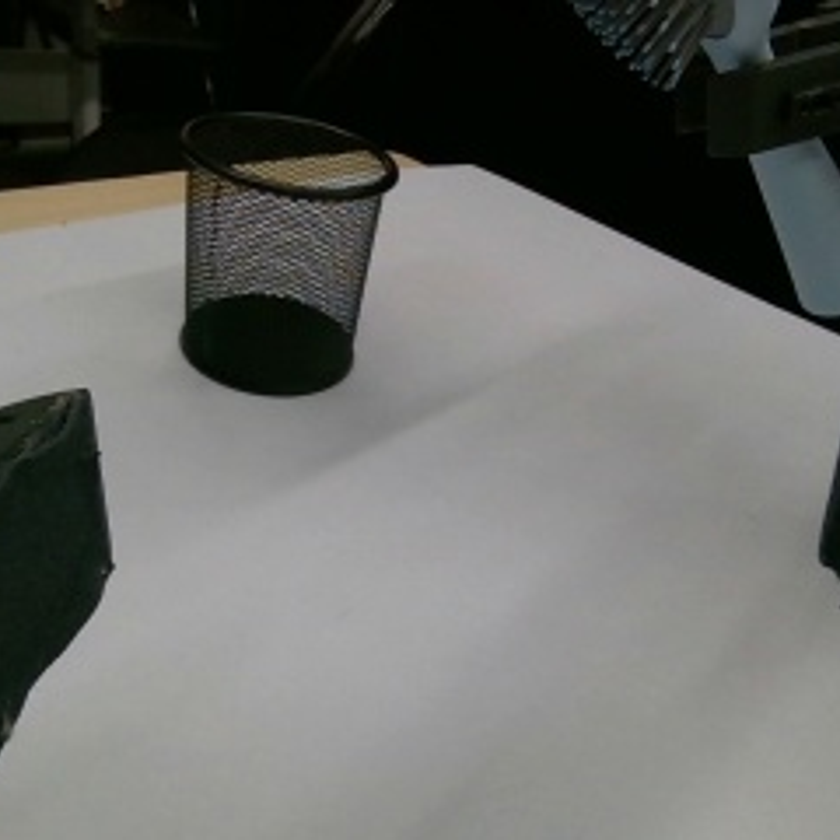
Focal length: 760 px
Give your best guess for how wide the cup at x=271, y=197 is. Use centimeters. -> 7.5 centimeters
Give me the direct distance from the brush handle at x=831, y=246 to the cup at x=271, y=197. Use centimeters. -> 19.4 centimeters
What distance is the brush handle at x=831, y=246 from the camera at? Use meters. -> 0.242 meters
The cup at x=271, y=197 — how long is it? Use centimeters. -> 12.7 centimeters
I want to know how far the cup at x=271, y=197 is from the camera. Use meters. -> 0.285 meters
